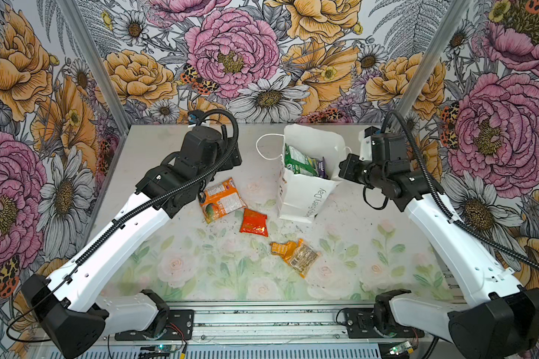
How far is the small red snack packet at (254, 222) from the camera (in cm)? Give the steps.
Edges: (240, 220), (268, 224)
Real span: about 9.2 cm
Span in pixels = sqrt((268 - 240)^2 + (224 - 220)^2) = 28 px
Focal length: about 280 px
Distance = focal length * real span / span in pixels = 280 * 9.2 / 28 = 92.0 cm
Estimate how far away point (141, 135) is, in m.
1.202
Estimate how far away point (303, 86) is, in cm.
111.7
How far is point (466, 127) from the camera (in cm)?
87.8
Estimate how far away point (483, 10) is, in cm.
81.0
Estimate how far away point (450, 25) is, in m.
0.910
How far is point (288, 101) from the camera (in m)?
1.177
